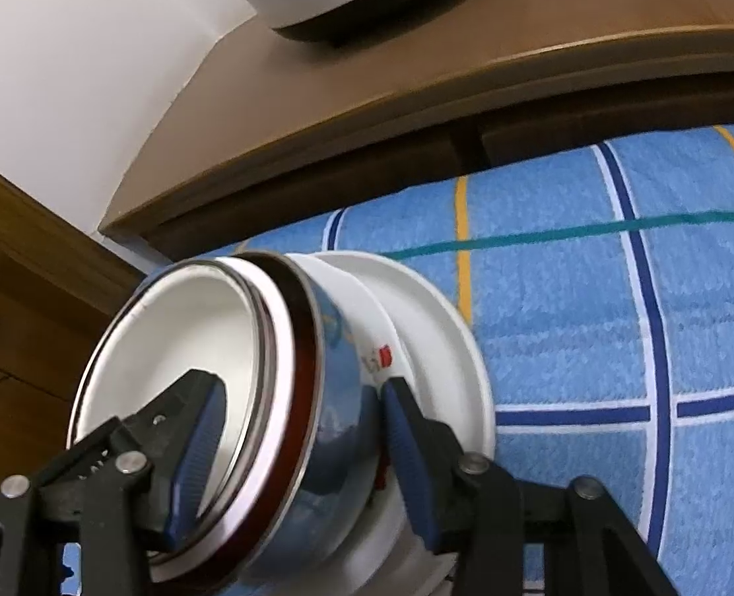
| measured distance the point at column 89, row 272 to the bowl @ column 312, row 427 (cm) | 38 |
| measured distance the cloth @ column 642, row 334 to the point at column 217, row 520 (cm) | 15 |
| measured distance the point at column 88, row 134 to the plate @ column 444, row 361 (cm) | 44 |
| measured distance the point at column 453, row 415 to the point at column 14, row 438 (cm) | 59 |
